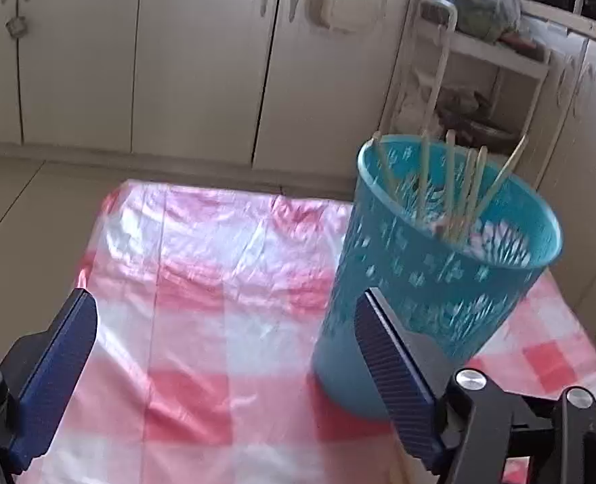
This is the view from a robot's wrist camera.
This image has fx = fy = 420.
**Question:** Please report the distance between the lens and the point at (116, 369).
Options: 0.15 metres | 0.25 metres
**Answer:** 0.25 metres

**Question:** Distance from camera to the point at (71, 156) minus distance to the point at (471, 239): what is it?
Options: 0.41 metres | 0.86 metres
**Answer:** 0.86 metres

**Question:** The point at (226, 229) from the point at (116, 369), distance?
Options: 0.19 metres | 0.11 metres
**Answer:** 0.19 metres

